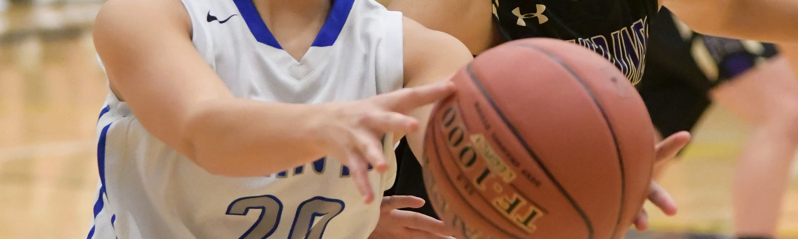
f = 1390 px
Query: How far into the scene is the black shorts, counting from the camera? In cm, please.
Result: 224 cm or so.
